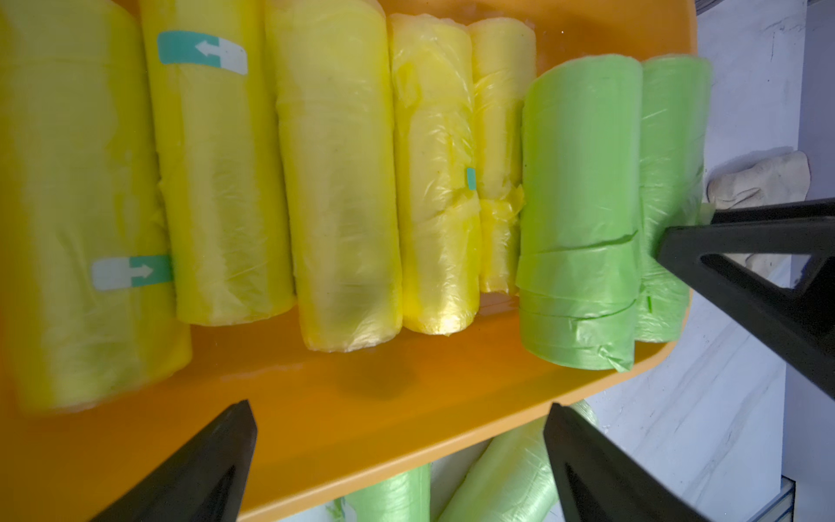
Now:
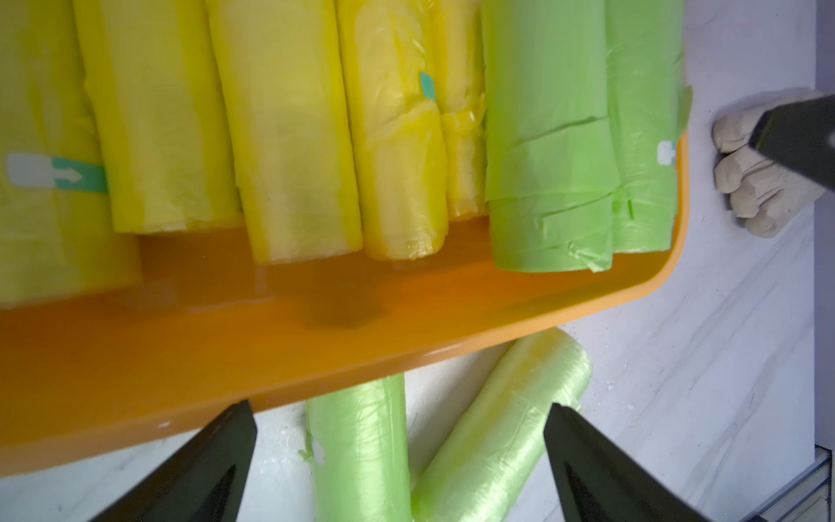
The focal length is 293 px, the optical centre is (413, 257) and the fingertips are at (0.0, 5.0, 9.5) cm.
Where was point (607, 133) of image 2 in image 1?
[636, 246]
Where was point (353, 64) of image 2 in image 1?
[405, 160]
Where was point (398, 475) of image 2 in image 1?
out of view
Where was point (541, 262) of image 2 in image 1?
[572, 359]
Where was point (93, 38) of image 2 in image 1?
[172, 143]
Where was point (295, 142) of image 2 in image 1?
[353, 241]
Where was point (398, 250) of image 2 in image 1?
[434, 327]
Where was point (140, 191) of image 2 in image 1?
[210, 288]
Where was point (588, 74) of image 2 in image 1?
[624, 196]
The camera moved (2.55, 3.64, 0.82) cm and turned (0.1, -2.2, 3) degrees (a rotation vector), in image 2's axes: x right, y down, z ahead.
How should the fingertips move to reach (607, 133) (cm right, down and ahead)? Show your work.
In image 1: (636, 246)
Lens distortion: small
Without the rotation = (636, 246) rotated by (-0.1, 2.2, -3) degrees = (653, 234)
Shift in y = 234 - 133 = 101 px
Pixels from centre = 234 - 257 = -23 px
Depth = (focal length * move down - pixels from centre * move ahead) / shift = (293 * 3.64 - (-23) * 0.82) / 101 = (1066.52 - (-18.86)) / 101 = 1085.38 / 101 = 10.7 cm
Right of the camera: about 7.1 cm
Down from the camera: about -4.3 cm
From the fingertips = (right, down, depth) - fingertips = (7.1, -4.3, 10.7) - (0.0, 5.0, 9.5) = (7.1, -9.3, 1.2) cm
Is that point where the fingertips would close? no
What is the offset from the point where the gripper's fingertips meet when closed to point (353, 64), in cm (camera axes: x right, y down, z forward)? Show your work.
In image 1: (405, 160)
Lens distortion: small
Without the rotation = (405, 160) rotated by (-0.1, 2.2, -3) degrees = (411, 161)
Shift in y = 161 - 64 = 97 px
Pixels from centre = 161 - 257 = -96 px
Depth = (focal length * move down - pixels from centre * move ahead) / shift = (293 * 3.64 - (-96) * 0.82) / 97 = (1066.52 - (-78.72)) / 97 = 1145.24 / 97 = 11.8 cm
Right of the camera: about -2.4 cm
Down from the camera: about -7.2 cm
From the fingertips = (right, down, depth) - fingertips = (-2.4, -7.2, 11.8) - (0.0, 5.0, 9.5) = (-2.4, -12.2, 2.3) cm
Is that point where the fingertips would close? no
